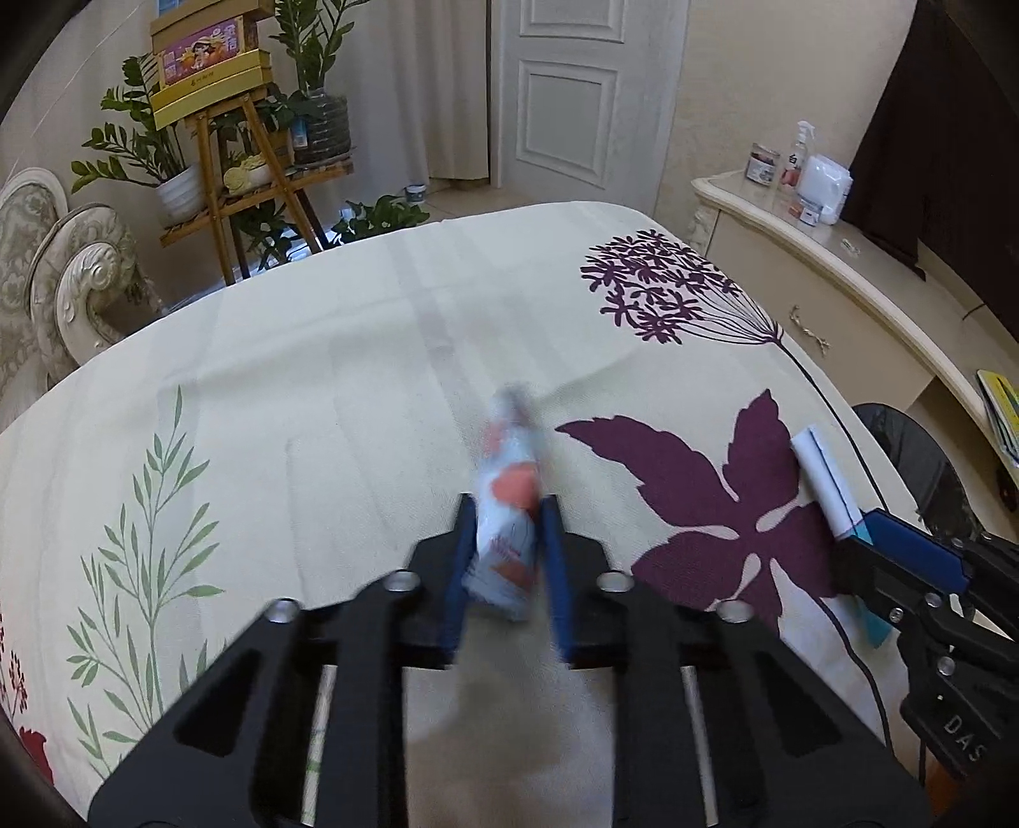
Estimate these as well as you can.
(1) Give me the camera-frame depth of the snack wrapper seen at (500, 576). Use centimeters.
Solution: 9.2 cm.
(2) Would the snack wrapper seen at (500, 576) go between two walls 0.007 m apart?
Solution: No.
